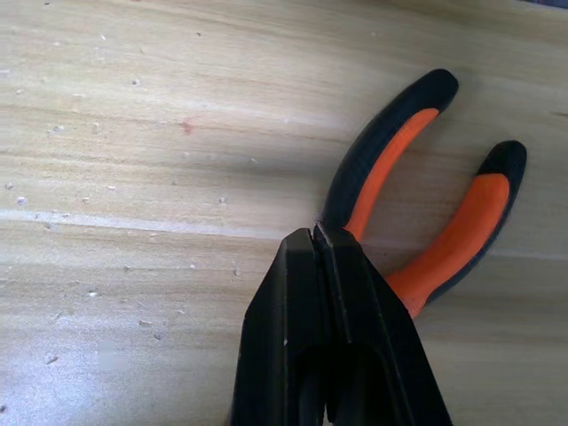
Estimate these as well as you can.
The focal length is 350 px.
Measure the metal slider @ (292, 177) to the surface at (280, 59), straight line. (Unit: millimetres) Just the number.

Not in frame

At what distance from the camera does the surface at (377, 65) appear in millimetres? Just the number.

125

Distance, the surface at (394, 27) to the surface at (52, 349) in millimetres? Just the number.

158

